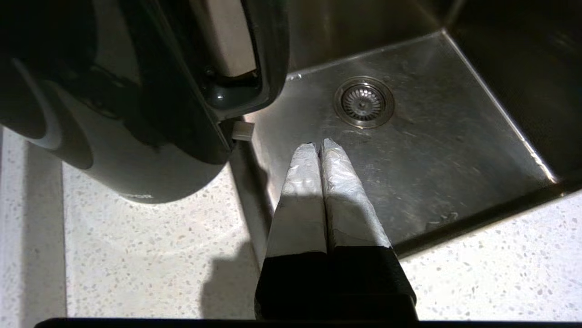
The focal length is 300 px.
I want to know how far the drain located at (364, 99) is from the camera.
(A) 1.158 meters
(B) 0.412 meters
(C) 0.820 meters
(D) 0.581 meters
(D) 0.581 meters

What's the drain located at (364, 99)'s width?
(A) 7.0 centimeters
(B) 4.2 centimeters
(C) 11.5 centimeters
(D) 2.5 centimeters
(C) 11.5 centimeters

